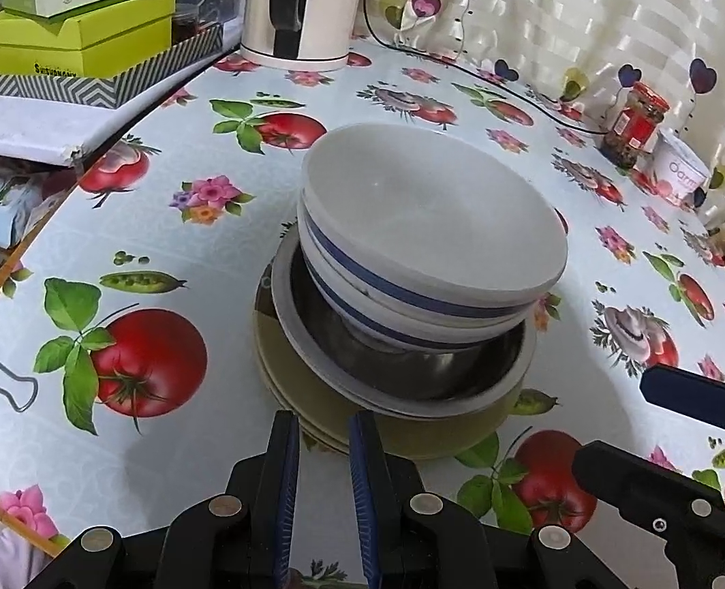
depth of the desk seen at (214, 243)
1. 0.417 metres
2. 0.261 metres
=> 2
Who's closer to the camera, pixel (450, 366) or pixel (539, 558)?
1. pixel (450, 366)
2. pixel (539, 558)
=> 2
Which is more close to camera, pixel (280, 517) or pixel (359, 193)?
1. pixel (359, 193)
2. pixel (280, 517)
=> 2
Compute the depth of pixel (271, 27) in camera coordinates.
1. 0.290 metres
2. 0.203 metres
3. 0.142 metres
4. 0.414 metres
=> 4
How far does the camera sit from pixel (312, 35)?
1. 0.429 metres
2. 0.235 metres
3. 0.784 metres
4. 0.129 metres
=> 1
Please report the distance between the lens and pixel (46, 97).
1. 0.218 metres
2. 0.835 metres
3. 0.533 metres
4. 0.341 metres
=> 4
